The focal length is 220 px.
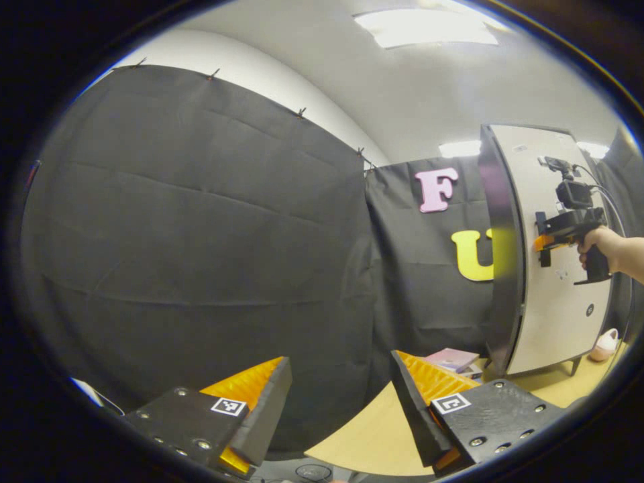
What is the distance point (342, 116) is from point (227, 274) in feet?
8.644

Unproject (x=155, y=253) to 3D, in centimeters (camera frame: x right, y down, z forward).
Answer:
(-48.1, 3.7, 48.2)

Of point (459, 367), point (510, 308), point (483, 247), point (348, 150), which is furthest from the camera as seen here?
point (348, 150)

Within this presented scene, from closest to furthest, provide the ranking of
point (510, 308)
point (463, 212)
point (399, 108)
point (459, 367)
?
point (510, 308) < point (459, 367) < point (463, 212) < point (399, 108)

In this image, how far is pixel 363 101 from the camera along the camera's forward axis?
7.231 ft

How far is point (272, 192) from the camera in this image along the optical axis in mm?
869

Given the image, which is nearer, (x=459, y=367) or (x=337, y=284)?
(x=459, y=367)

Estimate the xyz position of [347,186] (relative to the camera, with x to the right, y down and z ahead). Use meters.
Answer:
(0.164, -0.407, 1.338)

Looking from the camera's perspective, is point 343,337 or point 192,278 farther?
point 343,337

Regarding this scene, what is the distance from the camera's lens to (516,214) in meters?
0.400

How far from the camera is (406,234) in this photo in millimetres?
1267

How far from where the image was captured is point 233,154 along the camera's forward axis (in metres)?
0.737

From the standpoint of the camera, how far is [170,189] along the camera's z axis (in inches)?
21.04

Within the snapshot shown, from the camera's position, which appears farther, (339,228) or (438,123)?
(438,123)

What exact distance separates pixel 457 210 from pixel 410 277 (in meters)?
0.560

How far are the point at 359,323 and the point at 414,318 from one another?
31.1cm

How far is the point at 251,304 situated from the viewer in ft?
2.292

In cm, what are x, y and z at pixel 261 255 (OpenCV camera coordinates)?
(-22.5, 5.8, 77.8)

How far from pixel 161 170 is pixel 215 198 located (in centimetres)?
23.4

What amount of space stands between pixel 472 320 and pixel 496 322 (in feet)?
1.328

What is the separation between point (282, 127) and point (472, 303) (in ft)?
4.806

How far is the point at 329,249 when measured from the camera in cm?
107.3

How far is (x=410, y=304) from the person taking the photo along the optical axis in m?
1.085
